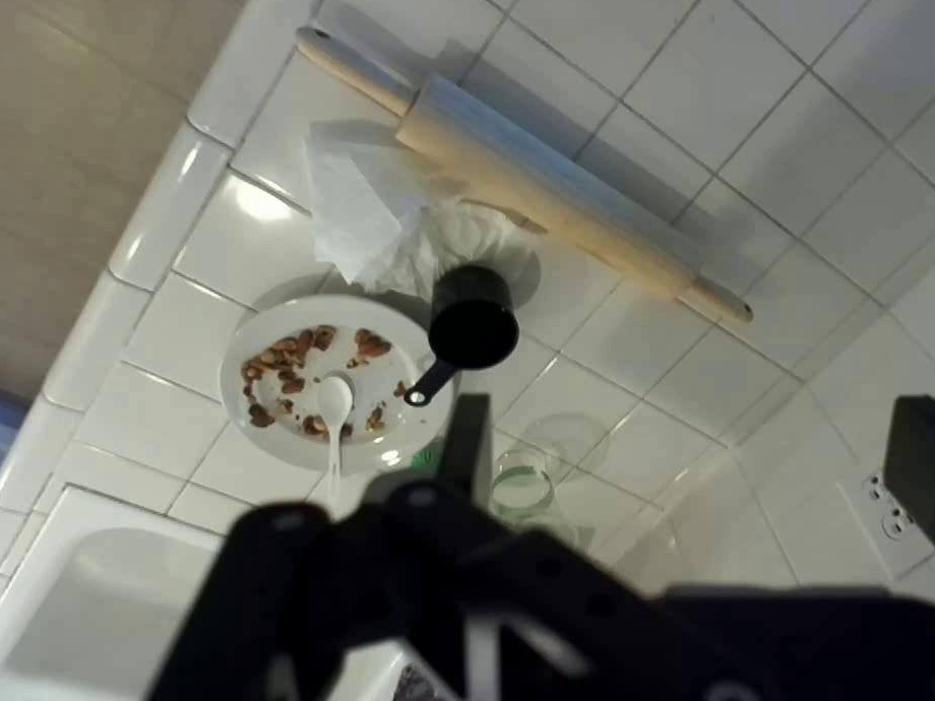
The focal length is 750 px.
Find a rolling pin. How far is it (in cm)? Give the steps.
Pixel: (522, 176)
Edge pixels: (298, 33), (738, 320)
Size in the image = √((738 − 298)² + (320 − 33)²) = 525 px
Real size ≈ 43.6 cm
Distance = focal length × real size / size in the image = 750 × 43.6 / 525 = 62.3 cm
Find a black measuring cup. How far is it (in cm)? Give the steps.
Pixel: (473, 321)
Edge pixels: (429, 331), (510, 353)
Size in the image = √((510 − 429)² + (353 − 331)²) = 84 px
Real size ≈ 7.2 cm
Distance = focal length × real size / size in the image = 750 × 7.2 / 84 = 64.3 cm
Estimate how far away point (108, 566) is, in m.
1.01
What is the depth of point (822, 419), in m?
0.76
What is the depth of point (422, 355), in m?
0.69
